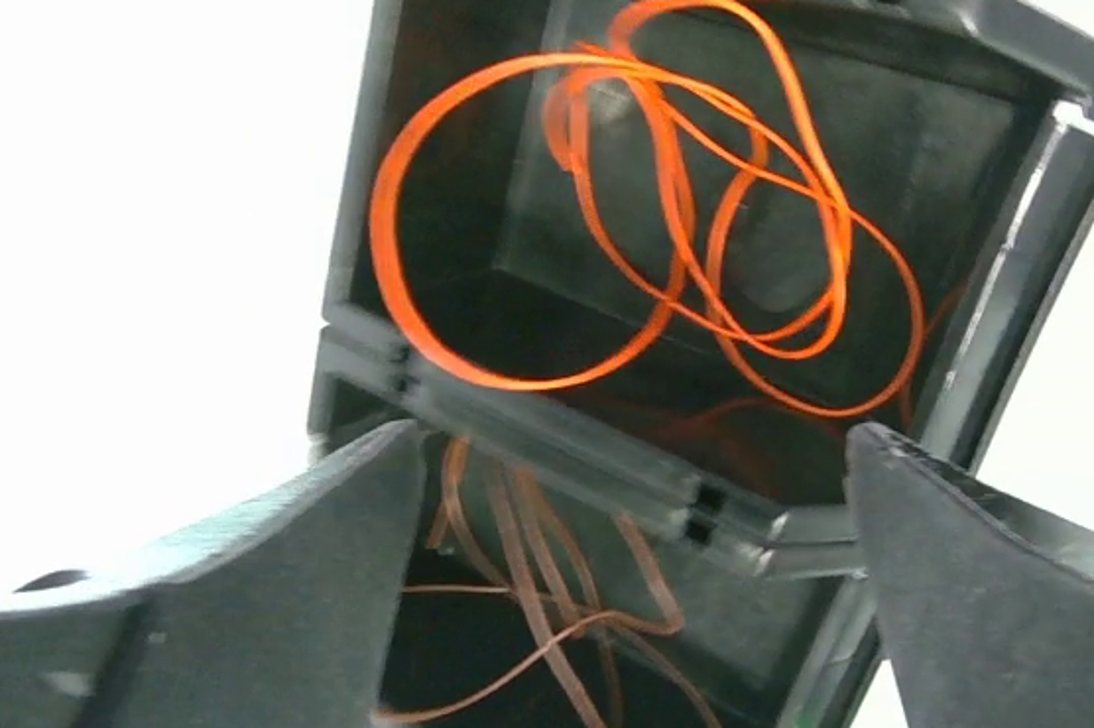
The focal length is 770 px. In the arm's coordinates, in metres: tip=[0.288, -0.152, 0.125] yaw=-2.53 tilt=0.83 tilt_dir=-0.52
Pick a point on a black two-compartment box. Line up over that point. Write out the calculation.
Black two-compartment box: pixel (976, 122)
Where the gripper would land: (776, 354)
Gap right in the image ~ 0.054 m
Gap up in the image ~ 0.067 m
Image right, in the arm's axes = (cos(yaw), sin(yaw)) = (cos(-2.53), sin(-2.53)) = (-0.819, -0.574)
Image up, in the arm's axes = (-sin(yaw), cos(yaw)) = (0.574, -0.819)
Move = gap right * image right + gap up * image up = 0.054 * (-0.819, -0.574) + 0.067 * (0.574, -0.819) = (-0.006, -0.086) m
Goal = tip + move = (0.288, -0.152) + (-0.006, -0.086) = (0.282, -0.238) m
Distance to move = sqrt((-0.006)**2 + (-0.086)**2) = 0.086 m
Already lined up (within 0.02 m)? 0.086 >= 0.02, so no
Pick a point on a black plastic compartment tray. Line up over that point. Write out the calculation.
Black plastic compartment tray: pixel (772, 648)
Where the gripper would land: (776, 354)
Gap right in the image ~ -0.001 m
Gap up in the image ~ -0.102 m
Image right, in the arm's axes = (cos(yaw), sin(yaw)) = (cos(-2.53), sin(-2.53)) = (-0.819, -0.574)
Image up, in the arm's axes = (-sin(yaw), cos(yaw)) = (0.574, -0.819)
Move = gap right * image right + gap up * image up = -0.001 * (-0.819, -0.574) + (-0.102) * (0.574, -0.819) = (-0.058, 0.084) m
Goal = tip + move = (0.288, -0.152) + (-0.058, 0.084) = (0.230, -0.068) m
Distance to move = sqrt((-0.058)**2 + 0.084**2) = 0.102 m
Already lined up (within 0.02 m)? 0.102 >= 0.02, so no
